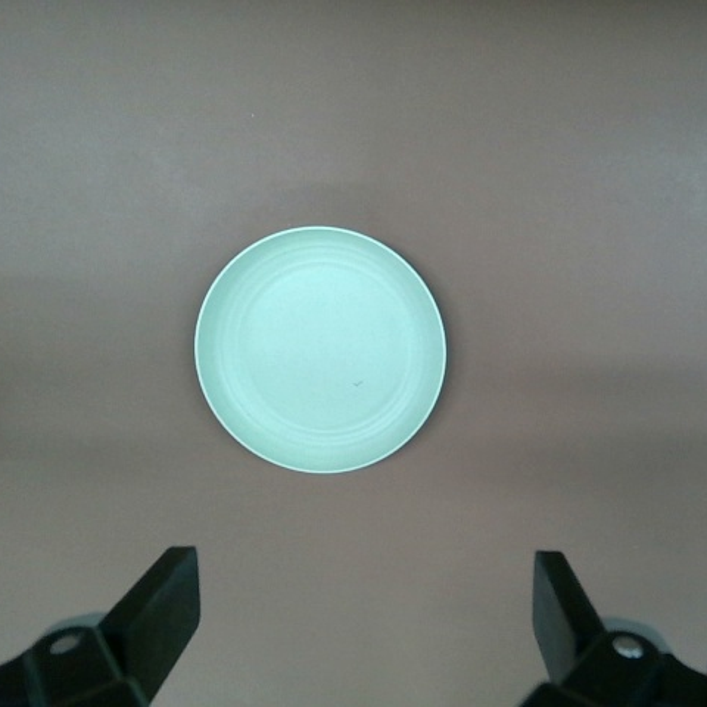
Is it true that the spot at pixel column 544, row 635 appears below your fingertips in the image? yes
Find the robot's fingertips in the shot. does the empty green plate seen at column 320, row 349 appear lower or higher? higher
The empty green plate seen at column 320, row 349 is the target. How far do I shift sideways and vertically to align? left by 68 mm / up by 22 mm
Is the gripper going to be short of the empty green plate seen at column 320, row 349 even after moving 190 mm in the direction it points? yes
